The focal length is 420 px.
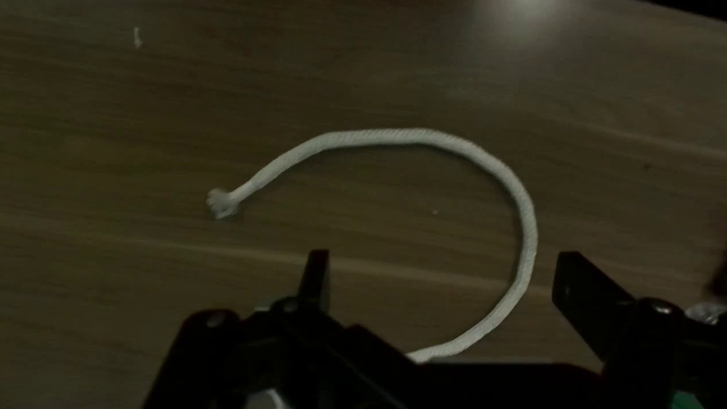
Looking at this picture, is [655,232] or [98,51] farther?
[655,232]

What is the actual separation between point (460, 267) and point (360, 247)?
10.4cm

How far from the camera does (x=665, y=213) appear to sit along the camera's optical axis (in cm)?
43.8

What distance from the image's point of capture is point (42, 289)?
15.29 inches

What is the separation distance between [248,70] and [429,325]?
30.3cm

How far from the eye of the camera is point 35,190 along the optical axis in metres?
0.373

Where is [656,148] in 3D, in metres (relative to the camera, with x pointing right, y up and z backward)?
(0.294, 0.057, -0.423)

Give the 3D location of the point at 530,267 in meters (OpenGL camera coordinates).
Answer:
(0.170, -0.064, -0.426)

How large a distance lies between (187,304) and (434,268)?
0.243 m

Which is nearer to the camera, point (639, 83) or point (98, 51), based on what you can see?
point (98, 51)

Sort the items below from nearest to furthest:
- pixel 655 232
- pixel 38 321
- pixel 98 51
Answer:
pixel 98 51
pixel 38 321
pixel 655 232

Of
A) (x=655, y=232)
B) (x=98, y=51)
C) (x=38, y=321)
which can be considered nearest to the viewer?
(x=98, y=51)

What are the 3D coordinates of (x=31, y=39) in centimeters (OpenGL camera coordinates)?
(-27.7, 13.7, -35.2)

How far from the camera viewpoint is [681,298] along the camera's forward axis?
0.460 m

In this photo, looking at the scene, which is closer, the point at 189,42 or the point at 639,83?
the point at 189,42

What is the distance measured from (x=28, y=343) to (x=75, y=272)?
84mm

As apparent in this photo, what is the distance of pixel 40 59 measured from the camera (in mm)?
355

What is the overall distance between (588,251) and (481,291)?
12.0 cm

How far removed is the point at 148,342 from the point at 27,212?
15.9 centimetres

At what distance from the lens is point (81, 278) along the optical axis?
0.390m

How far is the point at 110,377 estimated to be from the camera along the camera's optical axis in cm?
40.7

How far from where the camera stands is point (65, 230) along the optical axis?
38.1cm

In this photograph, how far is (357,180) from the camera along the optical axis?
39.9 centimetres
